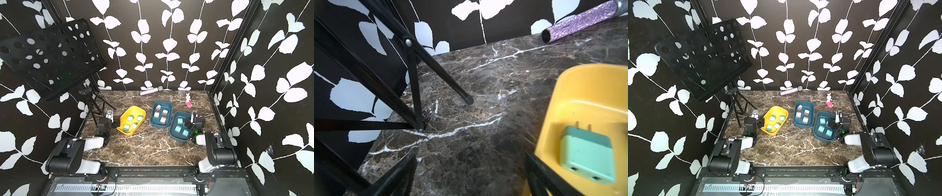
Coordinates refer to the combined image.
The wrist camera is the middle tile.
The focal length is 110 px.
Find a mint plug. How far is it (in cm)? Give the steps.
Position in the image: (585, 153)
Edge pixels: (583, 176), (596, 133)
Size in the image = sqrt((596 - 583)**2 + (176 - 133)**2) = 45 px
Actual size ~ 5.5 cm
Depth = focal length * actual size / size in the image = 110 * 5.5 / 45 = 13.4 cm
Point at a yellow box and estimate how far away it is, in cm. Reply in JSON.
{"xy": [585, 85], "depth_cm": 17.5}
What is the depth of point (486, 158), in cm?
17.1
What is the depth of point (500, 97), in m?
0.24
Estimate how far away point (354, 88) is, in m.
0.27
